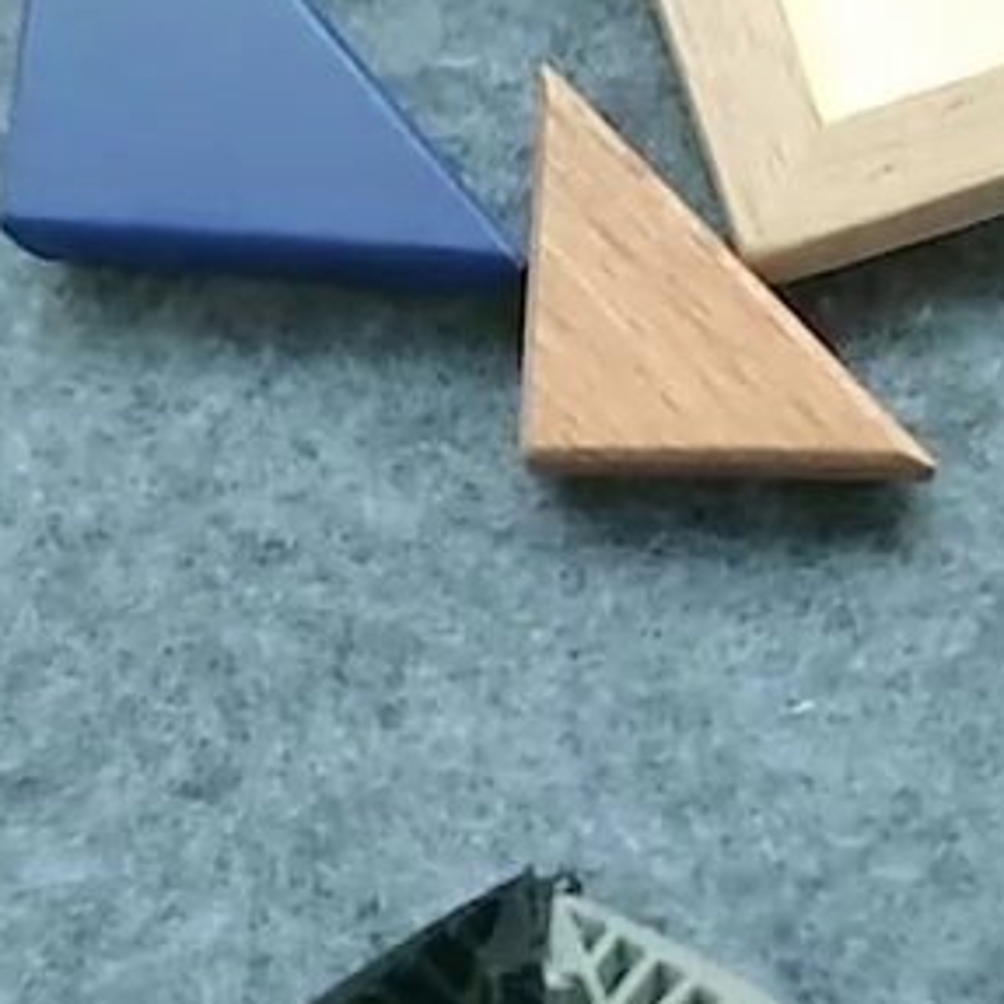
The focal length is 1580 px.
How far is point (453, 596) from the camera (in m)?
0.140
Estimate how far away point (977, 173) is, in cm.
12.8
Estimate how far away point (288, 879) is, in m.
0.140
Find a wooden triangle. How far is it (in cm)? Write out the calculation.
Pixel: (652, 344)
Opposite edges: (542, 467), (744, 264)
Apparent size = √((744 - 542)² + (467 - 264)²) = 286 px
Physical size ≈ 2.3 cm
Depth = focal length × physical size / apparent size = 1580 × 2.3 / 286 = 12.7 cm
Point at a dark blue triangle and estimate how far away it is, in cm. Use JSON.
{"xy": [197, 99], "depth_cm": 13.7}
